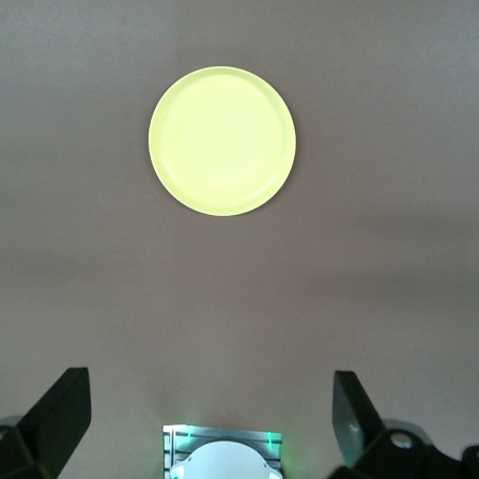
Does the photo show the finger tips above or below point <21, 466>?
above

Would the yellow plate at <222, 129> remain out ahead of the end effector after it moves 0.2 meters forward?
yep

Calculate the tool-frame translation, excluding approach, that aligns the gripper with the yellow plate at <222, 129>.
left: 0.012 meters; up: 0.145 meters

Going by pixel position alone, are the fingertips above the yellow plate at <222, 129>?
nope

